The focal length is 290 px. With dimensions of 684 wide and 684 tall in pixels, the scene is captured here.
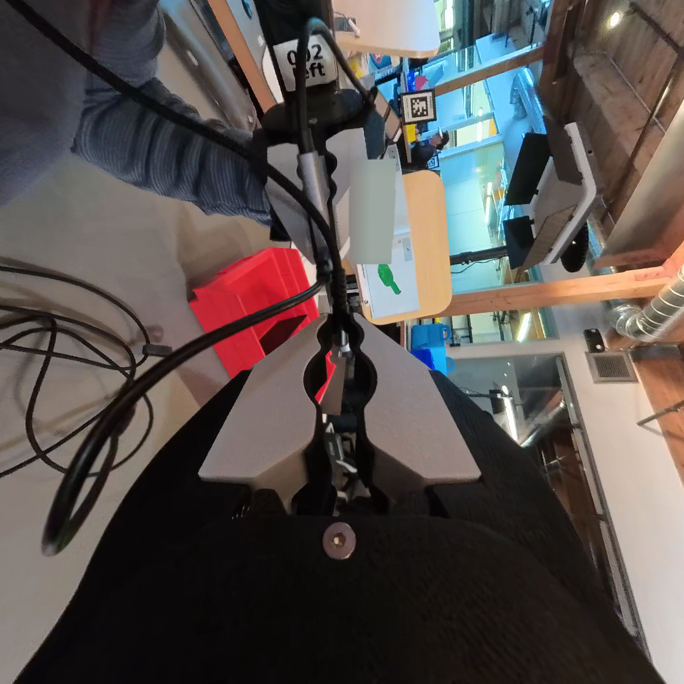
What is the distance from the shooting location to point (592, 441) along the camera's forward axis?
3198mm

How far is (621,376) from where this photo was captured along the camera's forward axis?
3.34 metres

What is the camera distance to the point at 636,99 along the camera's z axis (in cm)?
351.0

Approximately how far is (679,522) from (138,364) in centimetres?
445.7

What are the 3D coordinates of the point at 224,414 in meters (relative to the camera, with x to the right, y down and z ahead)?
(-0.033, 0.020, 0.080)

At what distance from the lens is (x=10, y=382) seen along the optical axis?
252 mm

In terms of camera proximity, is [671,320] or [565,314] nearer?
[671,320]

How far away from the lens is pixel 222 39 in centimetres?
53.3

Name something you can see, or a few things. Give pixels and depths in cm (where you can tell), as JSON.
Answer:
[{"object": "red bin", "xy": [255, 296], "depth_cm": 57.8}, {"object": "silver usb-c plug", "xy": [344, 349]}, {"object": "black braided cable", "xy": [207, 129]}, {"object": "hub", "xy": [311, 177], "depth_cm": 12.5}]

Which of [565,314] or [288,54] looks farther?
[565,314]

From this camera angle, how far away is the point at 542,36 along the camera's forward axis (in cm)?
473.8

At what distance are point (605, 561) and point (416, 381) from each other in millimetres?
4306

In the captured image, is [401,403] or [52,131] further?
[52,131]

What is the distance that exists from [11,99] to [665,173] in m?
3.06

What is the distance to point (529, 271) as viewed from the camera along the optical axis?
189.49 inches

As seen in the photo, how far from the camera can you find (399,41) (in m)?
0.51

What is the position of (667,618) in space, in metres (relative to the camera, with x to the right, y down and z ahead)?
(2.809, 2.385, 2.474)

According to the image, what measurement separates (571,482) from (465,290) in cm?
284.0
